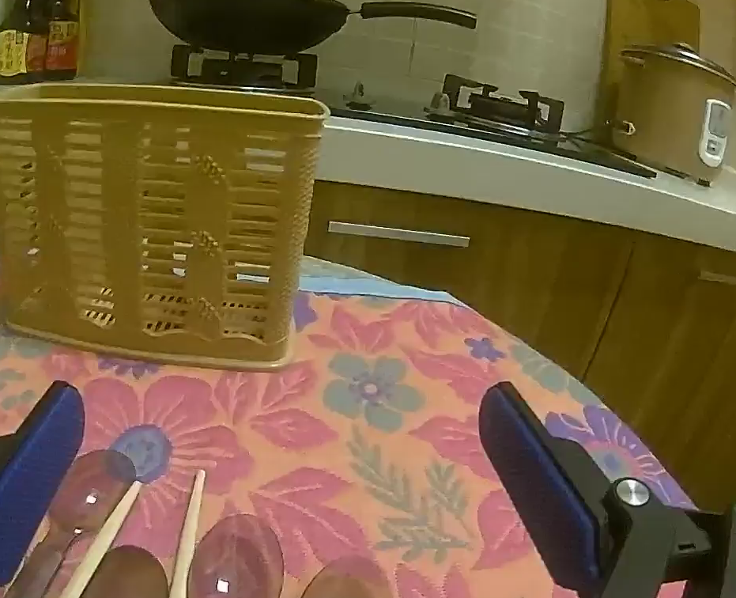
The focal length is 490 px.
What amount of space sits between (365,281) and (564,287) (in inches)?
11.05

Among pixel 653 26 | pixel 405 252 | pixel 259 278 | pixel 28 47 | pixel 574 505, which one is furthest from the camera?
pixel 653 26

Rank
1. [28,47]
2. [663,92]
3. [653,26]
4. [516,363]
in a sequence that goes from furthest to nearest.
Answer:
[653,26] > [663,92] > [28,47] > [516,363]

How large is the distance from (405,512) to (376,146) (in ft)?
1.052

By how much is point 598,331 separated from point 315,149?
50.3 cm

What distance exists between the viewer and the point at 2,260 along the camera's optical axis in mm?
223

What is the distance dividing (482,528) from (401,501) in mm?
40

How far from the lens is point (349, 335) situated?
323 millimetres

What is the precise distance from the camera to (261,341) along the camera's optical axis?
0.268 meters

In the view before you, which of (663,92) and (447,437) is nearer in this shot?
(447,437)

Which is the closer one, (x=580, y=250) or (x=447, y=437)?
(x=447, y=437)

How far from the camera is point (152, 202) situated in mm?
215

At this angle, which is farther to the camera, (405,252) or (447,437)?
(405,252)

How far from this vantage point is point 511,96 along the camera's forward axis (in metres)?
0.986

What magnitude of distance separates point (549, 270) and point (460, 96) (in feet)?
1.222

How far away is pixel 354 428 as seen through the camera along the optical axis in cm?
24.8

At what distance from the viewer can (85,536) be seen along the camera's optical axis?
153 mm

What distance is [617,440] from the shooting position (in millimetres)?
270

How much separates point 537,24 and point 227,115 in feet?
3.270

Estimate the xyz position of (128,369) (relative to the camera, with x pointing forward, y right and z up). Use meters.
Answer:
(0.247, -0.132, -0.042)

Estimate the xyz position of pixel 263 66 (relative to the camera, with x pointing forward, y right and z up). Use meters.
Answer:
(0.658, -0.149, 0.348)

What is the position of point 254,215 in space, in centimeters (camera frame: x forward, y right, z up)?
(22.9, -5.4, 4.0)

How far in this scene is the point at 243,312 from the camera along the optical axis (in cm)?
25.6
